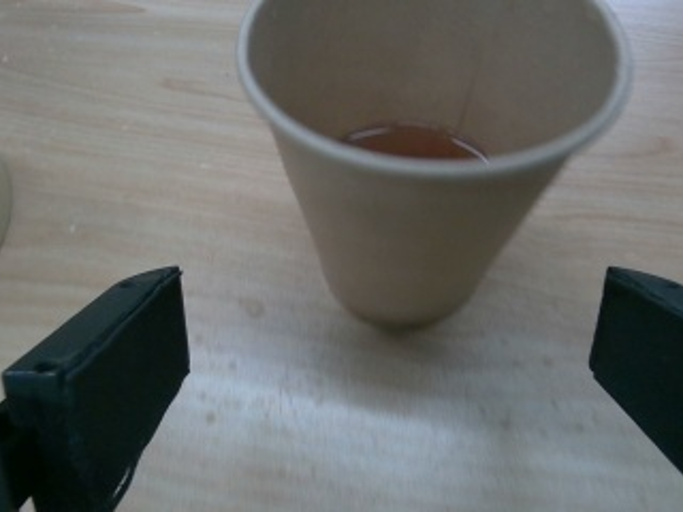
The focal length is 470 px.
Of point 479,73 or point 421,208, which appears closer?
point 421,208

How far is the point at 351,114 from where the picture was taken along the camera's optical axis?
135mm

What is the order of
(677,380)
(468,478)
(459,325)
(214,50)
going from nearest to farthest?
1. (677,380)
2. (468,478)
3. (459,325)
4. (214,50)

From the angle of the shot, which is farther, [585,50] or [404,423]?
[404,423]

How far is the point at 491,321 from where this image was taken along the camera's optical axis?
0.14 metres

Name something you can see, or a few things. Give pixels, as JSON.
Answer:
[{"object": "cup", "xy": [432, 161]}]

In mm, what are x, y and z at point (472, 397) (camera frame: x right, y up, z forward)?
(38, -41, 133)

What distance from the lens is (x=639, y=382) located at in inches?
3.17

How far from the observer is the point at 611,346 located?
0.09m

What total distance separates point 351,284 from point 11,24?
0.800ft

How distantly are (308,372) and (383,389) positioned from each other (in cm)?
2.3

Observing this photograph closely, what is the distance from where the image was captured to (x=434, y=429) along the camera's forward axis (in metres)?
0.13

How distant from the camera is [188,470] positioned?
127mm

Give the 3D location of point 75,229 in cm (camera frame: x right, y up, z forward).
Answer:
(-9.7, 1.0, 17.0)

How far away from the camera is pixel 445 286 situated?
4.57 inches

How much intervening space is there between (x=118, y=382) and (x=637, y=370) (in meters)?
0.09

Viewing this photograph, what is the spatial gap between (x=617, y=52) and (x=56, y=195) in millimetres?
187

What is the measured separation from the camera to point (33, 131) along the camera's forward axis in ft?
0.65
